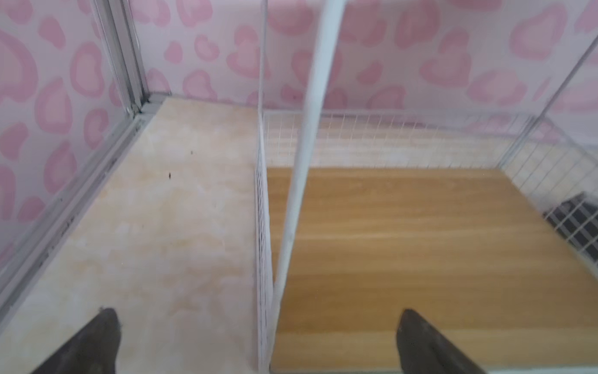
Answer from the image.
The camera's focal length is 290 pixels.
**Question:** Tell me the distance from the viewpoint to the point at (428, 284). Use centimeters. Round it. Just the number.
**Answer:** 26

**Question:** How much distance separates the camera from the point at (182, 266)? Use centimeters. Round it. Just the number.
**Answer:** 26

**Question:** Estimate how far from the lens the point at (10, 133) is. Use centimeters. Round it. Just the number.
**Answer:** 26

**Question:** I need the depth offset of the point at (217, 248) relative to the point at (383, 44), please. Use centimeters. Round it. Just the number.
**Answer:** -13

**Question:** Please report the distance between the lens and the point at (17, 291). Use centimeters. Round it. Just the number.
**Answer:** 24

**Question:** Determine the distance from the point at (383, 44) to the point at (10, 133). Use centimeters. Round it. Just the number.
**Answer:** 46

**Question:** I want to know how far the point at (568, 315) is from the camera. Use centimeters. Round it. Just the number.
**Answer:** 27

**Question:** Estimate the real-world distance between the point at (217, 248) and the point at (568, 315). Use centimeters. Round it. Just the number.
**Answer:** 29

